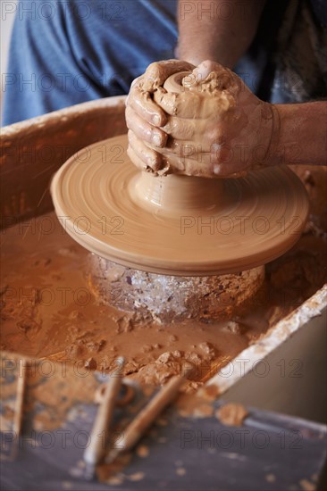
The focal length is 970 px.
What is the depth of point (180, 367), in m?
1.107
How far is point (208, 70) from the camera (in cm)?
103.9
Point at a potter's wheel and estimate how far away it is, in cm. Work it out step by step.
Pixel: (174, 218)
Edges: (53, 198), (301, 228)
Size in pixels = sqrt((301 - 53)^2 + (228 - 198)^2) = 250 px
Real size ≈ 29.1 cm
Distance from the camera = focal length * real size / size in pixels = 970 * 29.1 / 250 = 112.9 cm
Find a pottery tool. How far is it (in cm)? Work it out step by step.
Pixel: (103, 420)
Edges: (88, 476), (121, 357)
Size in pixels = sqrt((121 - 88)^2 + (476 - 357)^2) = 123 px
Real size ≈ 10.4 cm
Distance from the camera = focal length * real size / size in pixels = 970 * 10.4 / 123 = 82.0 cm
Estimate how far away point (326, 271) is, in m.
1.287
